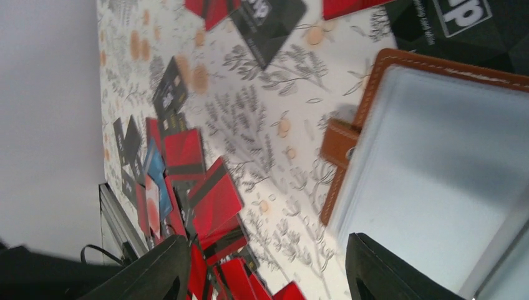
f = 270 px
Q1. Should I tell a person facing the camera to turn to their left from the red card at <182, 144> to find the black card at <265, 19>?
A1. Yes.

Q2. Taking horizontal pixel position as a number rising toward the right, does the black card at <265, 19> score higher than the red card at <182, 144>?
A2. Yes.

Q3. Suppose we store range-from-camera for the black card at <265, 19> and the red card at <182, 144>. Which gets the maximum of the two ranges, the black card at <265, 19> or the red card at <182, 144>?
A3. The red card.

